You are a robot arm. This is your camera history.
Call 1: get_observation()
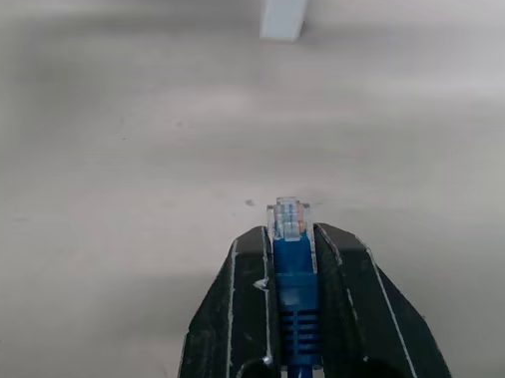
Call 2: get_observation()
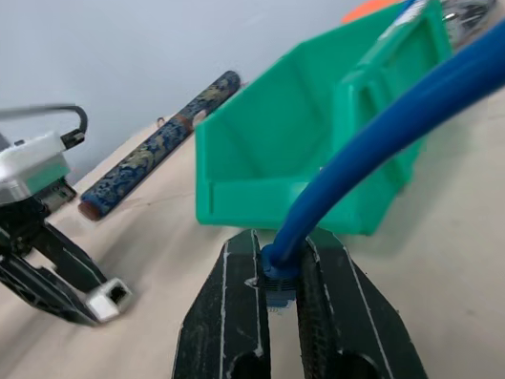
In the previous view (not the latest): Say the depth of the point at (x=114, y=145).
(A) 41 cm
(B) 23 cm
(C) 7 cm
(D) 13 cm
D
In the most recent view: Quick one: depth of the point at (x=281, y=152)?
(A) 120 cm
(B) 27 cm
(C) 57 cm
B
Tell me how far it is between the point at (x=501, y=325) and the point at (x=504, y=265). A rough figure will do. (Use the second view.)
3 cm
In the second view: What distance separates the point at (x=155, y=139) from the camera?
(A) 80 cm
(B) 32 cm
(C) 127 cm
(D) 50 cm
D
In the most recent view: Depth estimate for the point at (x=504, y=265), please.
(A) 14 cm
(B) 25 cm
A
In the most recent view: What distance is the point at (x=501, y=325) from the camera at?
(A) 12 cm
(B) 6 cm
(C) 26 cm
A
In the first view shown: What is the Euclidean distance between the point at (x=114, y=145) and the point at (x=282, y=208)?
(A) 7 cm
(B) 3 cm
A
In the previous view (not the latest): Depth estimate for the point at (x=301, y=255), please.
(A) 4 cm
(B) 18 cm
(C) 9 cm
C
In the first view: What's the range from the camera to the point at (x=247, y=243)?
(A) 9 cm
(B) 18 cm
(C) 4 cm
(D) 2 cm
A
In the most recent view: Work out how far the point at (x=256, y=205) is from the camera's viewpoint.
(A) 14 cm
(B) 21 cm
B
